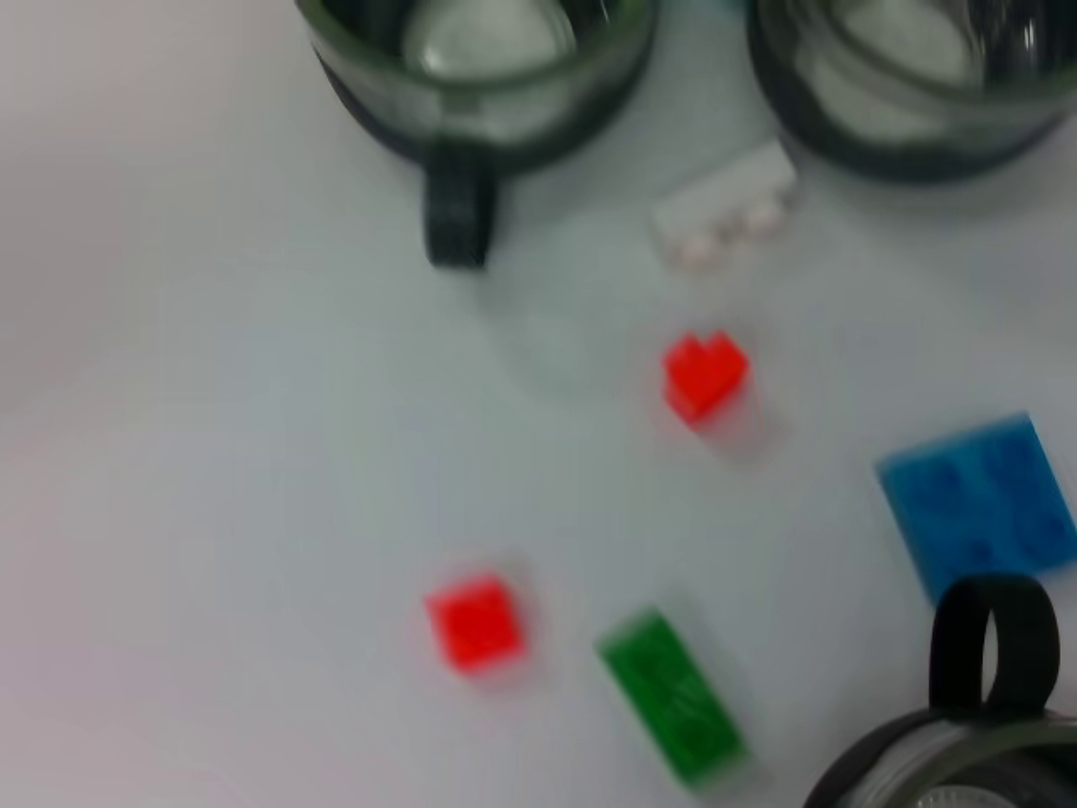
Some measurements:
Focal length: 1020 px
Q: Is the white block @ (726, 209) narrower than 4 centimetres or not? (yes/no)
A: yes
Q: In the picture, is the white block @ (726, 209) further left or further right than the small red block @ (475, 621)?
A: right
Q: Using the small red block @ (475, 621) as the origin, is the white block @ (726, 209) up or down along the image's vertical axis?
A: up
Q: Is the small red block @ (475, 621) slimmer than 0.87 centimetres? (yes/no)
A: no
